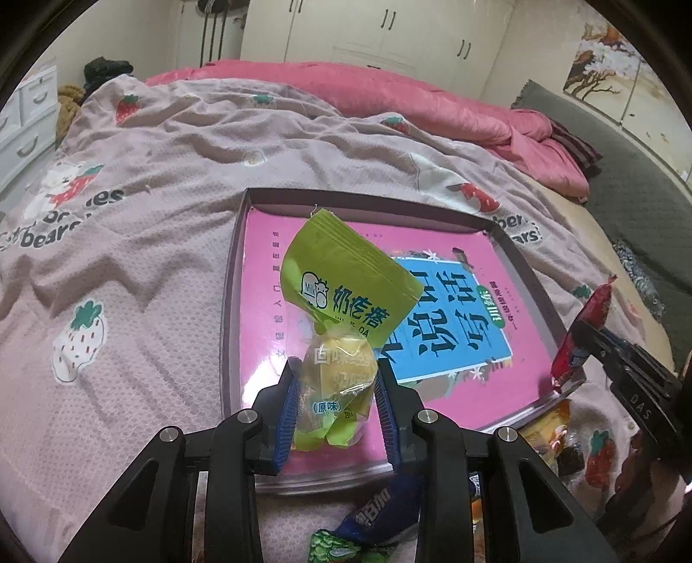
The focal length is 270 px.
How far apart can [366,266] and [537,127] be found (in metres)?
1.641

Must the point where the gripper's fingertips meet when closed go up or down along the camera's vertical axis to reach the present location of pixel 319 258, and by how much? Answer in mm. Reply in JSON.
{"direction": "up", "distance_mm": 51}

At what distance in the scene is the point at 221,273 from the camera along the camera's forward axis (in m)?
0.185

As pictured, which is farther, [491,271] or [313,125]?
[313,125]

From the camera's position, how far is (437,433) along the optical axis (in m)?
0.068

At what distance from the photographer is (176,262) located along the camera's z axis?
0.175m

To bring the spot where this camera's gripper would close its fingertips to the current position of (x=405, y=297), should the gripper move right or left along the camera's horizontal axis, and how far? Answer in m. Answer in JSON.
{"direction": "right", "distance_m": 0.031}

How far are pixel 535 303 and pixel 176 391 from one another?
337mm

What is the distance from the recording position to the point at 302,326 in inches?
6.97

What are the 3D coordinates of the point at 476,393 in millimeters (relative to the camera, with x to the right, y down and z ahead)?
(102, 72, 173)

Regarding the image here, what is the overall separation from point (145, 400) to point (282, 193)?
0.648 ft

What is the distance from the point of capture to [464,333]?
205 mm

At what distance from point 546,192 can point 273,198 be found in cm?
98.7

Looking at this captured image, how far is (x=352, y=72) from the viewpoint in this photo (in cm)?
58.3

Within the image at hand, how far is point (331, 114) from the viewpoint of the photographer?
0.443 m

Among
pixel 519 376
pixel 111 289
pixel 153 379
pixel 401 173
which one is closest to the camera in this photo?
pixel 153 379

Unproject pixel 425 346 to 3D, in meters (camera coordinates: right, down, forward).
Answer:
(0.063, 0.037, 0.189)

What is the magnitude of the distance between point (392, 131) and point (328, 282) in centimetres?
44.9

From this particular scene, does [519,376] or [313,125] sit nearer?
[519,376]

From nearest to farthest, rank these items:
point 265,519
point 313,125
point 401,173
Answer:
point 265,519
point 401,173
point 313,125

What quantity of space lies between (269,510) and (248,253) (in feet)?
0.580

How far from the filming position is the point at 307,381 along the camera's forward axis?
106 millimetres

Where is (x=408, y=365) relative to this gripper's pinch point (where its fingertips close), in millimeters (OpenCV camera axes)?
(47, 13, 46)

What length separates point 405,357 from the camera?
0.180 m

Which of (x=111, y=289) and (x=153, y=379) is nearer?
(x=153, y=379)

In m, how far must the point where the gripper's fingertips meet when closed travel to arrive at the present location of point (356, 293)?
0.039

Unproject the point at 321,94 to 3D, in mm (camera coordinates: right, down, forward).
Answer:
(-41, -433, 453)
